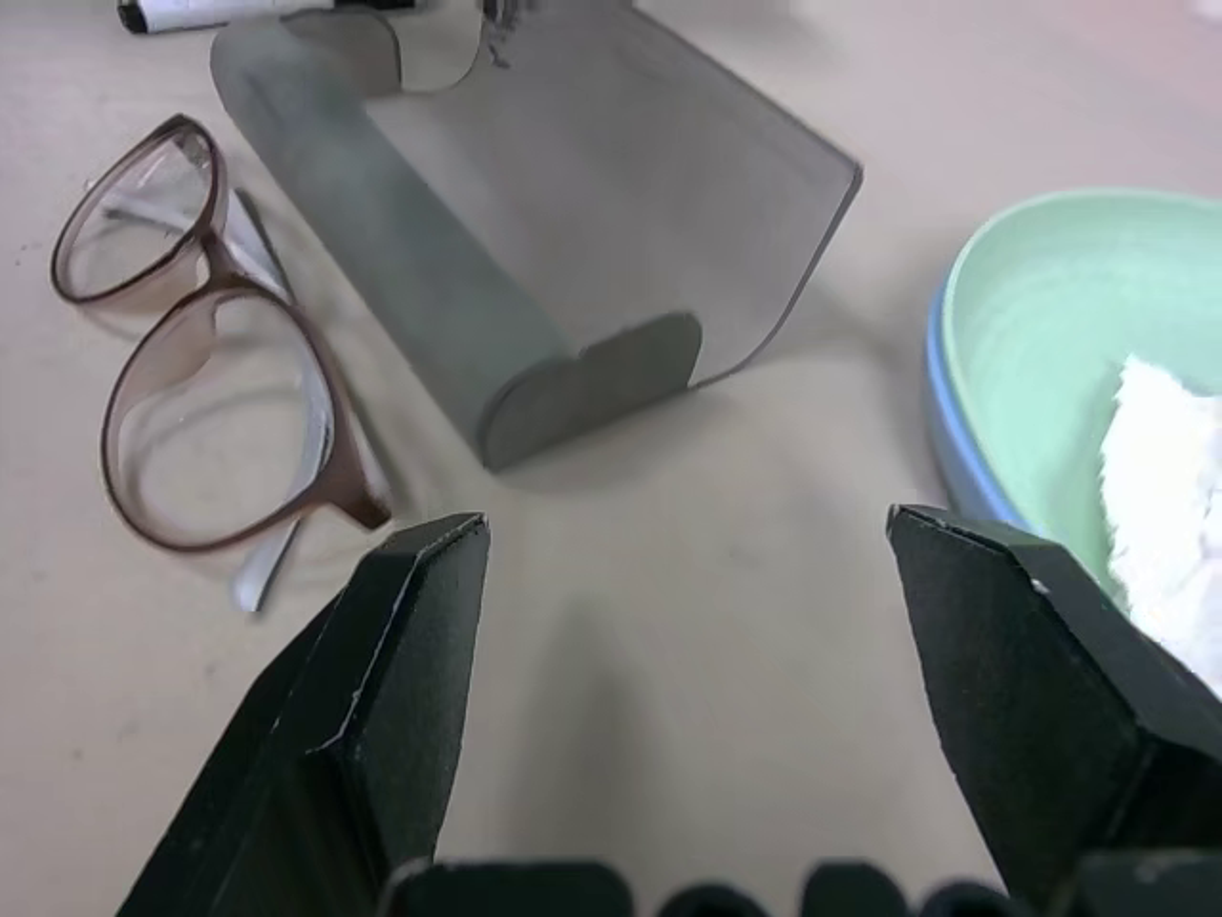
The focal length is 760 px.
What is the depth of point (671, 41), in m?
0.189
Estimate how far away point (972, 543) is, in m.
0.082
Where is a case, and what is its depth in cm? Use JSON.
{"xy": [552, 232], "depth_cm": 21.0}
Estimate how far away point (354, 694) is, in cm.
6.4
